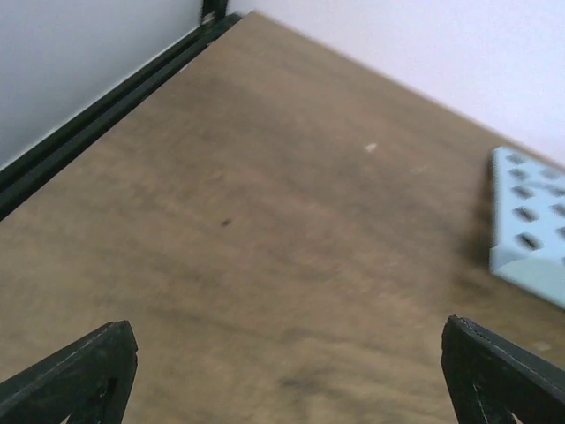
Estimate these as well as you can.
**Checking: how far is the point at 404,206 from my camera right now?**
337 mm

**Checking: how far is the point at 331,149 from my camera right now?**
354 mm

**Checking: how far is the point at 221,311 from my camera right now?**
227 mm

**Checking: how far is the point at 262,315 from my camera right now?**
234 mm

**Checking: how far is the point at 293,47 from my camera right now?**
451 mm

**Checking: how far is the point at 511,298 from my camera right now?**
309 mm

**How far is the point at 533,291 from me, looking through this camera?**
322 mm

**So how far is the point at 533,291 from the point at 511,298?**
33 mm

